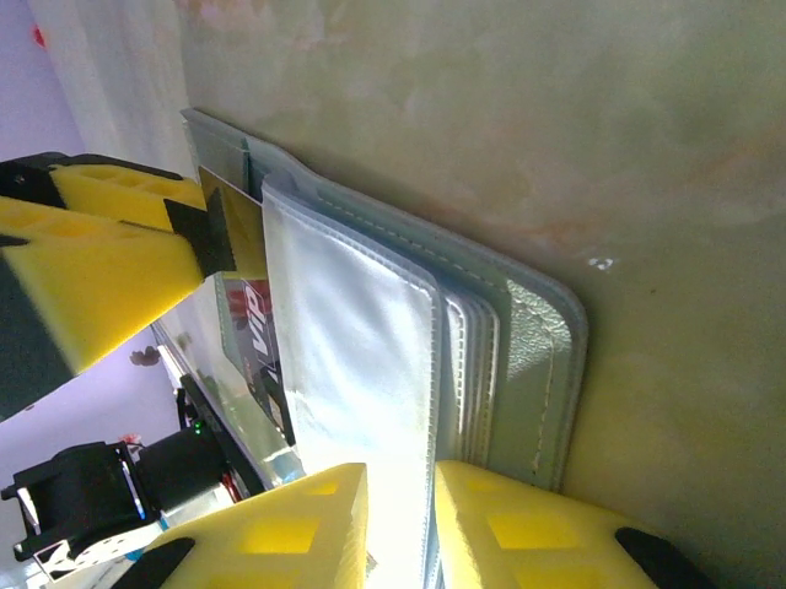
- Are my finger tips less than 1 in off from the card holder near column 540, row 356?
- No
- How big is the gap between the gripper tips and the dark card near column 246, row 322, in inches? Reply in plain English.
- The gap is 3.5 in.
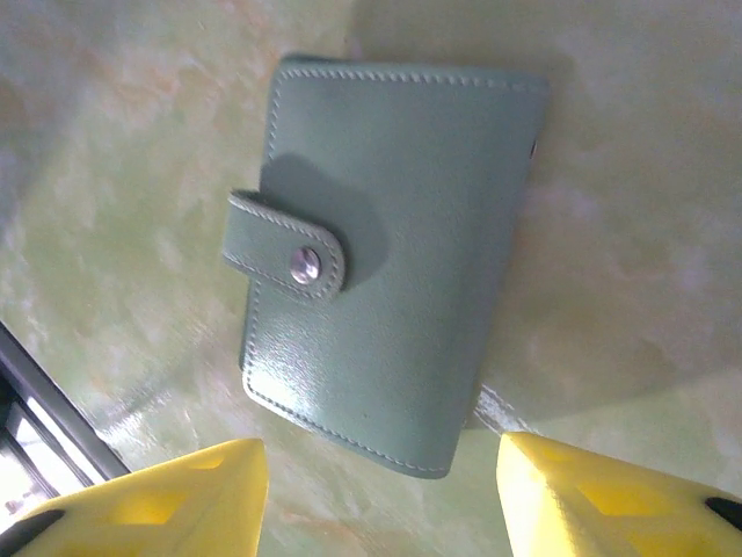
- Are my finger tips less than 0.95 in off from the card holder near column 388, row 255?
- No
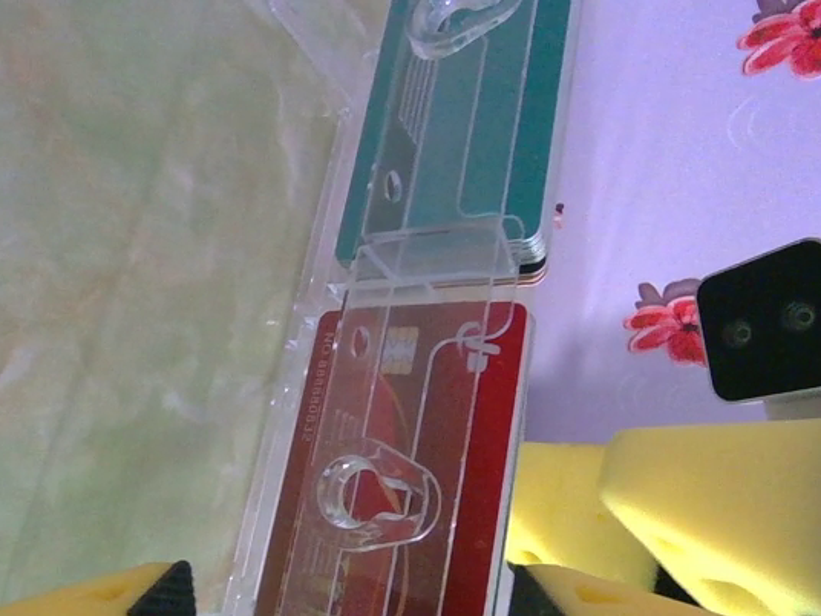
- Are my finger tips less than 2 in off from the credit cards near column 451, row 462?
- Yes
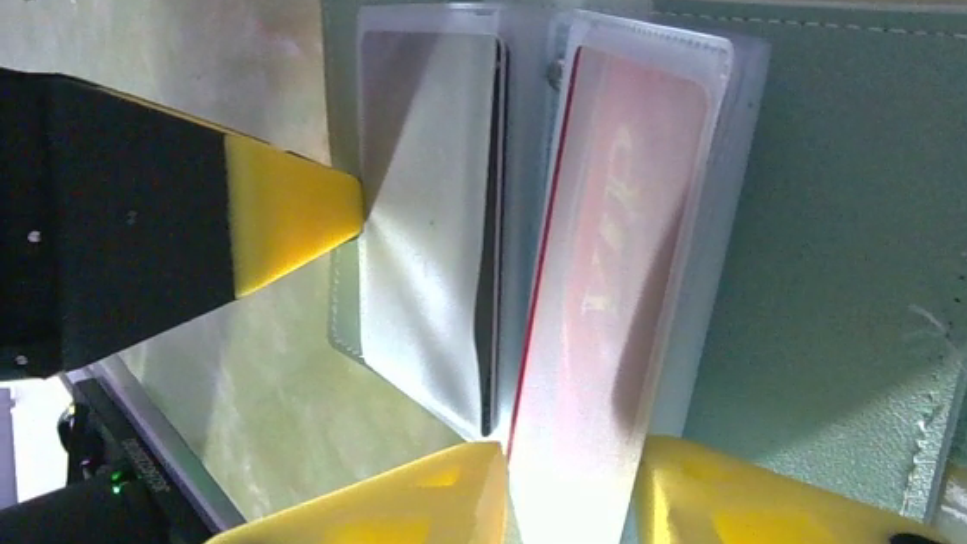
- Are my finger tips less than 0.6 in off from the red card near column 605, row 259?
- No
